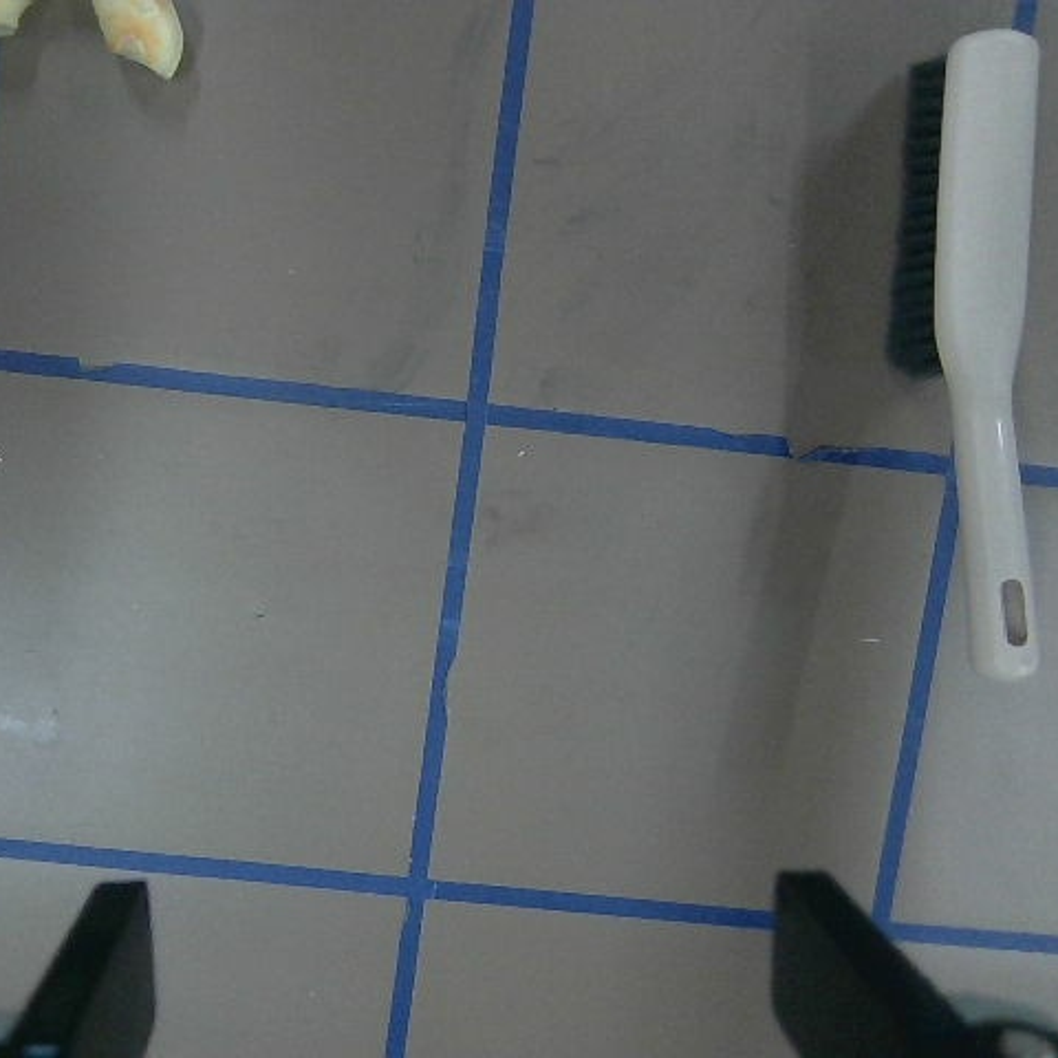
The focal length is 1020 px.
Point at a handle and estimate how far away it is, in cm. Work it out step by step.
Position in the image: (986, 450)
Edge pixels: (984, 403), (1006, 680)
Size in pixels = sqrt((1006 - 984)**2 + (680 - 403)**2) = 278 px
True size ~ 11.9 cm
Distance = focal length * true size / size in pixels = 1020 * 11.9 / 278 = 43.7 cm
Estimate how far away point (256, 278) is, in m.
0.480
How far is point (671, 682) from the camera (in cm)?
50.6
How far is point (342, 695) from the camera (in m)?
0.503
